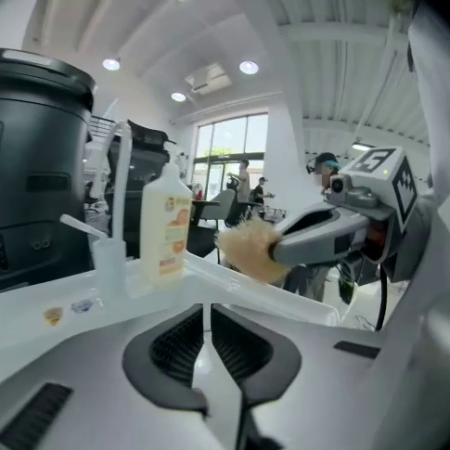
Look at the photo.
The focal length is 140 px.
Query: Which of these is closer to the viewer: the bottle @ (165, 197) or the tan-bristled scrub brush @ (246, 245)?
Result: The tan-bristled scrub brush
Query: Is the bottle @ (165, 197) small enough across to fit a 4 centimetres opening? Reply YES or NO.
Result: NO
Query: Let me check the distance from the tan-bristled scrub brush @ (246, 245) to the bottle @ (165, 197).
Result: 0.197 metres
